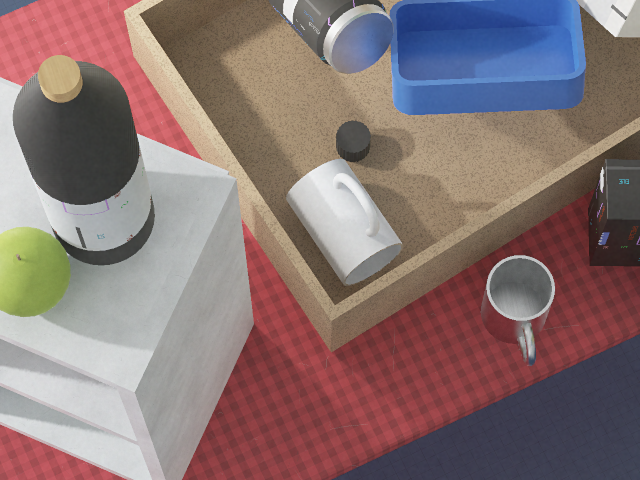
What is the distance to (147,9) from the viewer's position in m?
2.232

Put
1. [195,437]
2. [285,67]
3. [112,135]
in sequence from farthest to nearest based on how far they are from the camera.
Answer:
[285,67], [195,437], [112,135]

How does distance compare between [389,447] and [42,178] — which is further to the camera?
[389,447]

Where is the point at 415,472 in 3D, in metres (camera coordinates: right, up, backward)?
(0.138, -0.337, -3.098)

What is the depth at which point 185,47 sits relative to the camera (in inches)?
92.32

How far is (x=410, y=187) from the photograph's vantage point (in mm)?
2293

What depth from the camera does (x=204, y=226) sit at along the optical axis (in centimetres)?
180.7

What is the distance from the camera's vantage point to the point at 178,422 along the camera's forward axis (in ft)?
6.676

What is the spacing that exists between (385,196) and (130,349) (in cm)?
58.0

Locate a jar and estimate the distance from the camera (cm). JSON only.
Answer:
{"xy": [340, 30], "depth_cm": 214.9}

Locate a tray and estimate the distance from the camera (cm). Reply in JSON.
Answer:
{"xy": [486, 56], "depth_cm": 223.7}

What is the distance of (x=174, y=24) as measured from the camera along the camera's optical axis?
2305 mm

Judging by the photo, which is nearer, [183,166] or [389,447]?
[183,166]

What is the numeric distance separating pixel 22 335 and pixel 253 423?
1.592 feet

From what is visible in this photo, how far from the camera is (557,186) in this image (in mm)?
2191

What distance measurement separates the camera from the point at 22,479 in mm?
2198

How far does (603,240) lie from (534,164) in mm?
153

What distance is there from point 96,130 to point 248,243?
0.727 m

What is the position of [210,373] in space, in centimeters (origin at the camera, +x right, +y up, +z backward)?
(-10.8, -13.1, -210.3)
